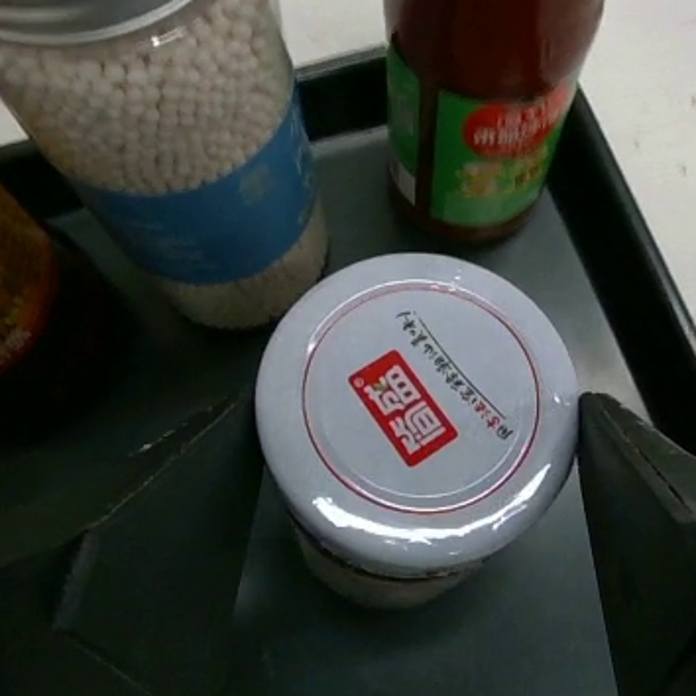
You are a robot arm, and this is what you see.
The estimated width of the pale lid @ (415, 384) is 57 mm.
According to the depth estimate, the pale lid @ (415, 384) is 136 mm from the camera.
